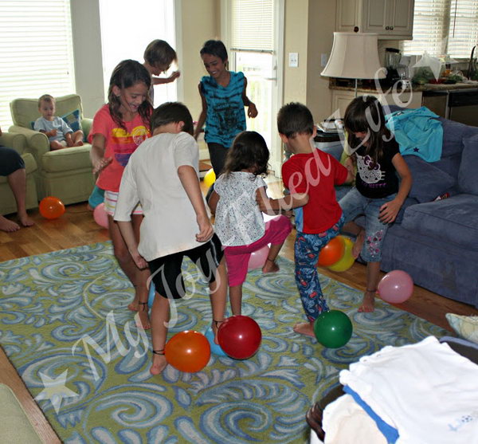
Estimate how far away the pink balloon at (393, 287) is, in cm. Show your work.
Edge pixels: (377, 287), (413, 287)
Actual span ≈ 20.1 cm
Apparent span = 413 - 377 = 36 px
Focal length ≈ 590 px
Depth = focal length × actual span / apparent span = 590 × 20.1 / 36 = 329.4 cm
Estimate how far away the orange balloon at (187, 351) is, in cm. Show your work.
Edge pixels: (164, 352), (211, 352)
Actual span ≈ 20.8 cm
Apparent span = 211 - 164 = 47 px
Depth = focal length × actual span / apparent span = 590 × 20.8 / 47 = 261.1 cm
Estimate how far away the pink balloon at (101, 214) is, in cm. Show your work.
Edge pixels: (101, 203), (106, 228)
Actual span ≈ 20.1 cm
Apparent span = √((106 - 101)² + (228 - 203)²) = 25 px
Depth = focal length × actual span / apparent span = 590 × 20.1 / 25 = 474.4 cm
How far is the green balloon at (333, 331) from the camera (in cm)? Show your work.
Edge pixels: (313, 329), (352, 329)
Actual span ≈ 18.7 cm
Apparent span = 352 - 313 = 39 px
Depth = focal length × actual span / apparent span = 590 × 18.7 / 39 = 282.9 cm
